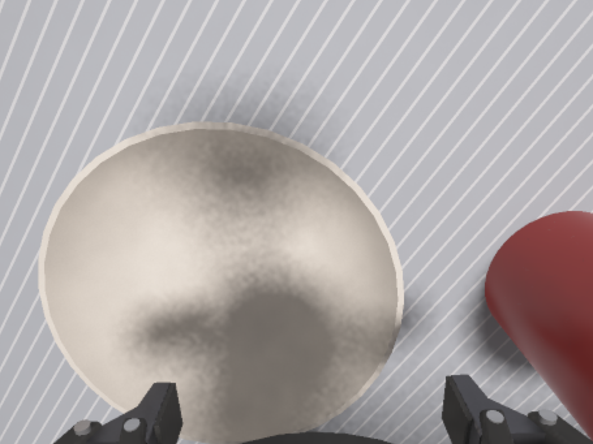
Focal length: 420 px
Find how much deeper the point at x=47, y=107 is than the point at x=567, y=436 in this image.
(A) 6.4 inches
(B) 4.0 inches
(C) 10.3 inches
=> B
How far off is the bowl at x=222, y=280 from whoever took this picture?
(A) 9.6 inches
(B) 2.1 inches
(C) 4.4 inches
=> A
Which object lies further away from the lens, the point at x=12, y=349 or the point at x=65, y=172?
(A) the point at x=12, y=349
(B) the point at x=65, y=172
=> A
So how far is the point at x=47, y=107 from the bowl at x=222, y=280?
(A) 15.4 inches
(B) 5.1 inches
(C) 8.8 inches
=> B
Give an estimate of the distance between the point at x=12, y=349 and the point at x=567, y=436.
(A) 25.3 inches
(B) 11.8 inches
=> B
